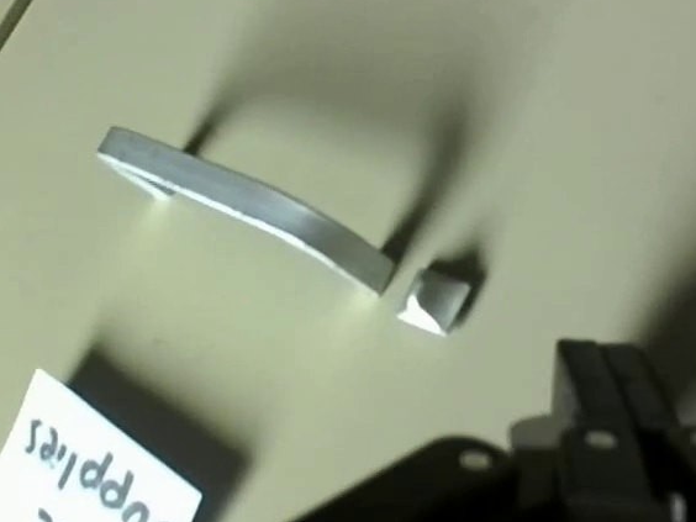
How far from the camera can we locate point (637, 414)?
0.455ft

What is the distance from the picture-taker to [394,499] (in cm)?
11.3

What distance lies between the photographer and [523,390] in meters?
0.261

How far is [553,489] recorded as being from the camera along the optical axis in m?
0.117

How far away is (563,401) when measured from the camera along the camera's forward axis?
14.5cm

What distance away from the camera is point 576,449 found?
12.4cm

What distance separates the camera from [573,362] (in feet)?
0.523

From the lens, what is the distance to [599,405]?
0.460 feet
